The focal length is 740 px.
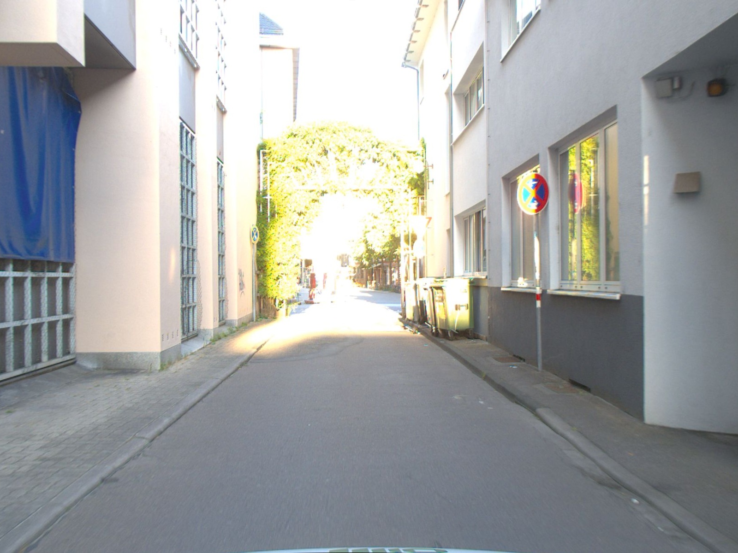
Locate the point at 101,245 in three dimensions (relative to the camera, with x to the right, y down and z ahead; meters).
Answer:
(-4.21, -0.46, 11.60)

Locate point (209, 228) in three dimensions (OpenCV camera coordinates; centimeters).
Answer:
(-363, -104, 1681)

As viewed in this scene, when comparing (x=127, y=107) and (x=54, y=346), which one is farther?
(x=127, y=107)

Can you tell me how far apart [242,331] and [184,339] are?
22.9 ft

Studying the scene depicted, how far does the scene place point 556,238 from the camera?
36.2 ft

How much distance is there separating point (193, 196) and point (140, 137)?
5.11 metres

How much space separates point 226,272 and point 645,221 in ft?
49.8

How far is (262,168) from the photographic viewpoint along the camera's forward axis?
90.4ft

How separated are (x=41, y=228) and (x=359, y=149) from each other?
17951mm

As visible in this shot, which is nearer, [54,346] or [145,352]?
[54,346]

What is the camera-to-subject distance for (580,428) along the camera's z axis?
751cm

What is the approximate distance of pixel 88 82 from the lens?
1162cm

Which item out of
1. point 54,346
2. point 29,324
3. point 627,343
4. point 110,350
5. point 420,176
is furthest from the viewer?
point 420,176

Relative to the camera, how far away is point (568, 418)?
26.3ft

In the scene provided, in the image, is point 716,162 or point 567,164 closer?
point 716,162

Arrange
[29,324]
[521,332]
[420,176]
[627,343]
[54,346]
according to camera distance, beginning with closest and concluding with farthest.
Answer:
[627,343] < [29,324] < [54,346] < [521,332] < [420,176]

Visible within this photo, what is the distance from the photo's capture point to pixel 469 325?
55.7 ft

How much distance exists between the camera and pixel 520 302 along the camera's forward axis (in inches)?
520

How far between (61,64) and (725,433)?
7.62m

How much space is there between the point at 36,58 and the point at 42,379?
4.22 meters

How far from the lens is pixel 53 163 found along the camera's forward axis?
10548 mm

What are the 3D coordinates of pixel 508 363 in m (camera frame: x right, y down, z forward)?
(2.30, 1.37, 12.41)

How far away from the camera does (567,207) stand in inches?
434
